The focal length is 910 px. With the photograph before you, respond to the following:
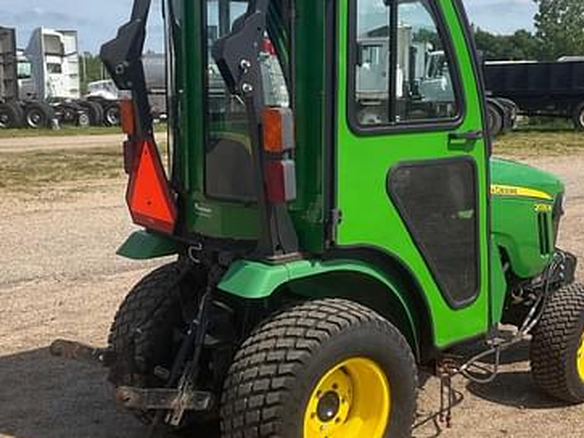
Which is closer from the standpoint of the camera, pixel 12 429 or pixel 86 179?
pixel 12 429

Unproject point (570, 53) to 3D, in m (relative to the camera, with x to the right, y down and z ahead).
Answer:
(21.56, -12.78, 70.03)

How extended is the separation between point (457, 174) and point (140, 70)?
4.95ft

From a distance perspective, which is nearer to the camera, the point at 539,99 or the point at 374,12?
the point at 374,12

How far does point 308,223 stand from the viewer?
144 inches

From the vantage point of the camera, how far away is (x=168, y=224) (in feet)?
13.7

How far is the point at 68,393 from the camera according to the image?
4982 mm

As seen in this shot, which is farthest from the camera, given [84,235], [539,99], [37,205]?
[539,99]

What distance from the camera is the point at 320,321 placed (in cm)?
349

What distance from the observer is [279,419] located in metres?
3.33

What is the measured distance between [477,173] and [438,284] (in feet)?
1.84

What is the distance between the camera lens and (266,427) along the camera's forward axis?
3.34 m

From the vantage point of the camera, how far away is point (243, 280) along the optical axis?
348 centimetres

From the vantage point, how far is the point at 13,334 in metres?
6.06

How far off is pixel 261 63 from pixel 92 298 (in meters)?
3.93

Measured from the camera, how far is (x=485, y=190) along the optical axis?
431cm

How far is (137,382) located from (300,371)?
1.04m

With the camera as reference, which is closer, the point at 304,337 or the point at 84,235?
the point at 304,337

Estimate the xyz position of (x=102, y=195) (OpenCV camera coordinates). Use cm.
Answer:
(-267, -33, 1273)

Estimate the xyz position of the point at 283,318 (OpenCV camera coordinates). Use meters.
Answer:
(-0.03, 0.39, 3.54)

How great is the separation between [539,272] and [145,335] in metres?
2.31

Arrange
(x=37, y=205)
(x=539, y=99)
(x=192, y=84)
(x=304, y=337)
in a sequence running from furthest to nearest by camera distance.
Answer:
(x=539, y=99), (x=37, y=205), (x=192, y=84), (x=304, y=337)

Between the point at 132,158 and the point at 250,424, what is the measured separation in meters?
1.49
